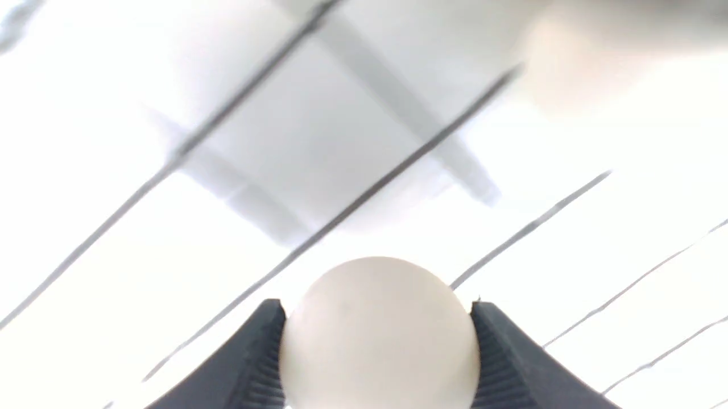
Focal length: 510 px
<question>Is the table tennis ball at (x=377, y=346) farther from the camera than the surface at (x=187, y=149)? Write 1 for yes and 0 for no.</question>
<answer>0</answer>
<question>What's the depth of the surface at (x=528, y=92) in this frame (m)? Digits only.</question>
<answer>0.126</answer>
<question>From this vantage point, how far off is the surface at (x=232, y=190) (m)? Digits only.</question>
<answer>0.129</answer>
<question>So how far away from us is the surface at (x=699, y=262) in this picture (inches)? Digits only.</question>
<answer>6.3</answer>
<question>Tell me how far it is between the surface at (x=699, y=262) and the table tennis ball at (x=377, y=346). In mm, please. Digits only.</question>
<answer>123</answer>
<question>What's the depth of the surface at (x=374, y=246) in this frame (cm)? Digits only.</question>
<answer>14.2</answer>
